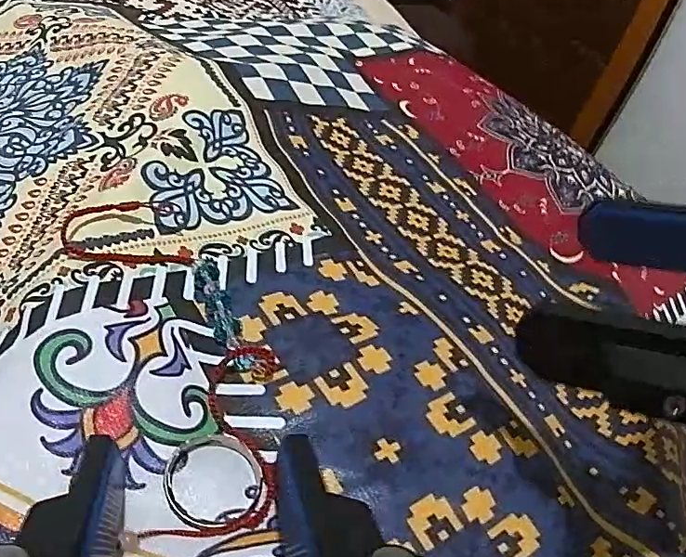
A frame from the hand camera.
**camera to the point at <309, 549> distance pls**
86 millimetres, roughly.

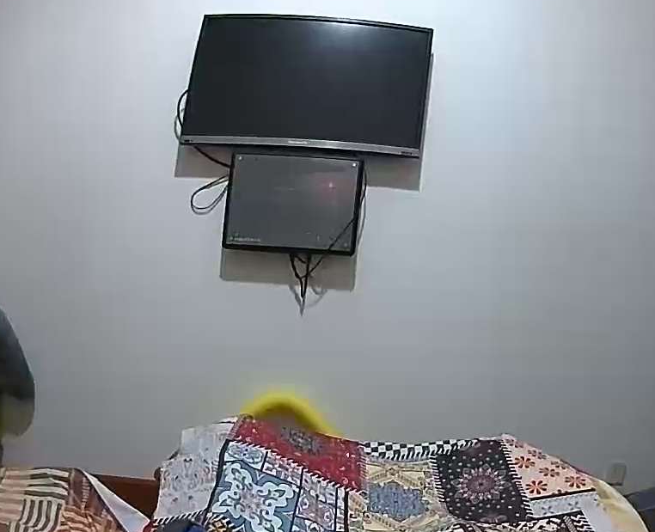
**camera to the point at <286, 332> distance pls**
1636 millimetres, roughly.

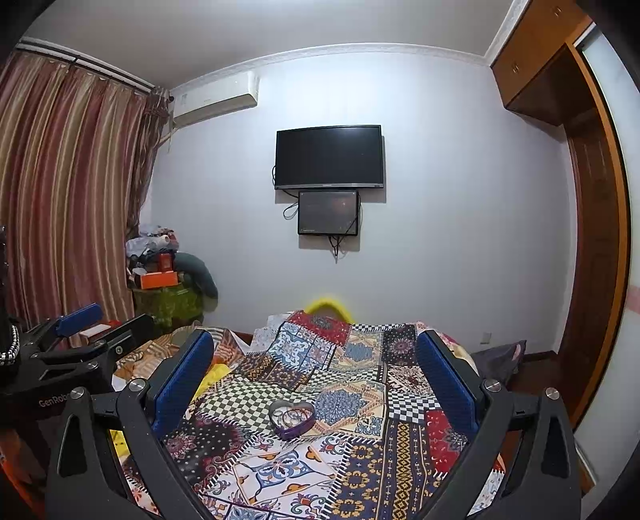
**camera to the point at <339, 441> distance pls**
361 millimetres, roughly.

